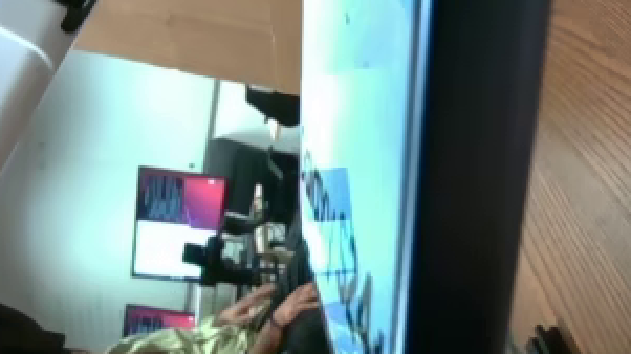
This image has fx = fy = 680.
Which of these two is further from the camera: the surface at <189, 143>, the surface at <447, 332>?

The surface at <189, 143>.

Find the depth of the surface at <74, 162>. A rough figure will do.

Approximately 472 centimeters.

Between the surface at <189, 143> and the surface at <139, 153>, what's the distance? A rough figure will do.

Approximately 33 centimeters.

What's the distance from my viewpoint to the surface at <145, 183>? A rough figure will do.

Approximately 451 centimeters.

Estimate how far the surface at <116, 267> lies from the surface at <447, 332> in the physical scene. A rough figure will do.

Approximately 489 centimeters.

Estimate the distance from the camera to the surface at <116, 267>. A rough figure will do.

Approximately 473 centimeters.

